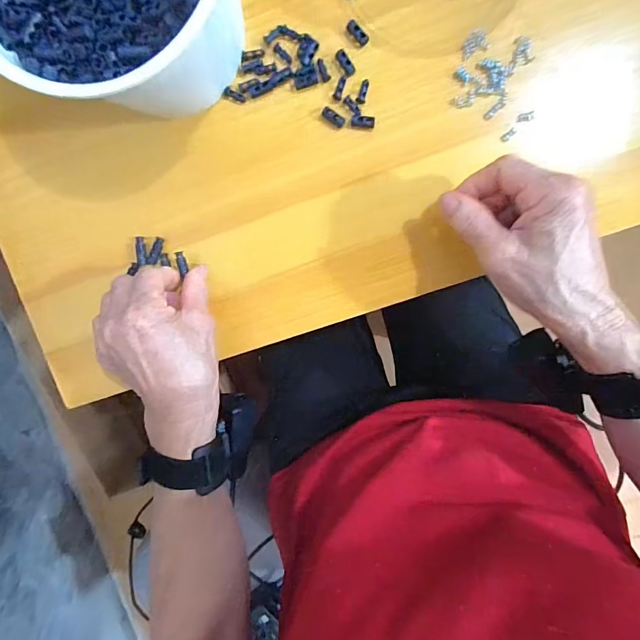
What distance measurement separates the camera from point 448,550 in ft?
0.903

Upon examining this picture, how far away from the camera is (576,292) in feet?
0.794

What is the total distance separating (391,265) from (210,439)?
0.637ft

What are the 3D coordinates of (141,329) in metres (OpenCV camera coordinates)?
(-0.115, 0.006, 0.267)

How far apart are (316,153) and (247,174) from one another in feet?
0.195

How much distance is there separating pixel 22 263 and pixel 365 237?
30.6 centimetres

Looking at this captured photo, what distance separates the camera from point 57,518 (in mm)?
912

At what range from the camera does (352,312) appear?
342 mm

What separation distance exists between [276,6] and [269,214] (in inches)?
6.09

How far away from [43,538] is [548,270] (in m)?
1.063

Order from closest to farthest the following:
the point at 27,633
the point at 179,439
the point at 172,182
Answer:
1. the point at 179,439
2. the point at 172,182
3. the point at 27,633

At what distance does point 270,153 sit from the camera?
0.332m

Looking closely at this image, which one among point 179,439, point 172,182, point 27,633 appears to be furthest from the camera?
point 27,633

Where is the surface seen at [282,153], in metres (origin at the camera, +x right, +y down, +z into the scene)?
(-0.030, -0.134, 0.331)

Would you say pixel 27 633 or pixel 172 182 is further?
pixel 27 633

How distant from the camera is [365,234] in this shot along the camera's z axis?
33.7 centimetres

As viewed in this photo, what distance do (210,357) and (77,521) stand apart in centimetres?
91.6

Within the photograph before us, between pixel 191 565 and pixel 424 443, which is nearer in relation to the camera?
pixel 191 565

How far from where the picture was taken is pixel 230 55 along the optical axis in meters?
0.313

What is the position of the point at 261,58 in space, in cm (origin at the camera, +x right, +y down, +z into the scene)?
(-4.5, -20.2, 31.9)

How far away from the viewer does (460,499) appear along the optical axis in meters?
0.306

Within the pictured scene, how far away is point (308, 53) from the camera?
0.313 metres

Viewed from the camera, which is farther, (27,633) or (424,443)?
(27,633)
